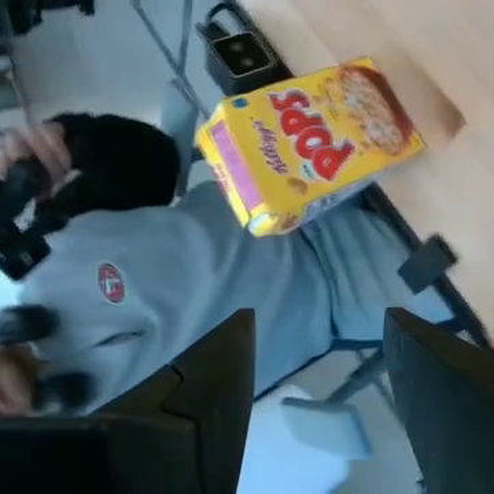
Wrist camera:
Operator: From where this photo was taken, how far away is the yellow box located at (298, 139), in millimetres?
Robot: 251 millimetres
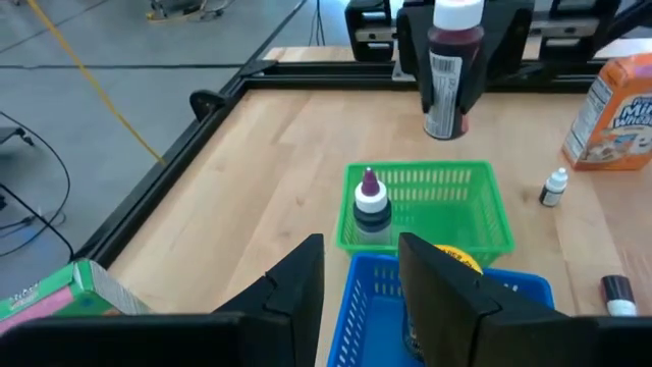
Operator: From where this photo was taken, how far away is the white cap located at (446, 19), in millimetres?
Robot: 189 millimetres
